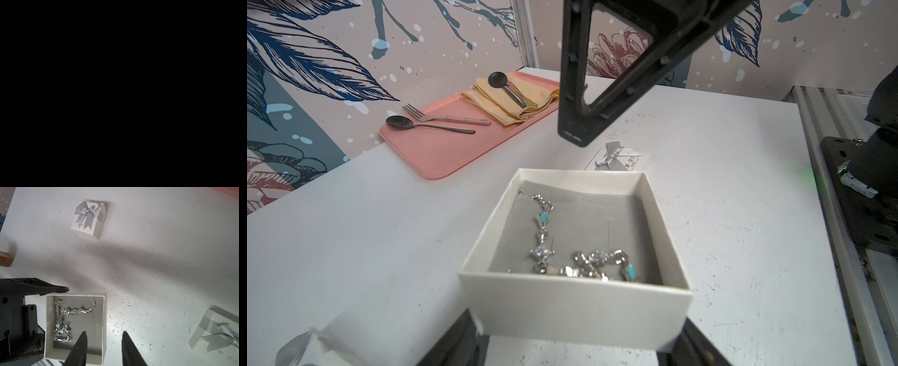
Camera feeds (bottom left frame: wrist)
Compared with the fingertips, the grey bow at [222, 335] sits off to the side by 0.193 m right.
The camera depth at the grey bow at [222, 335] is 0.172 m.
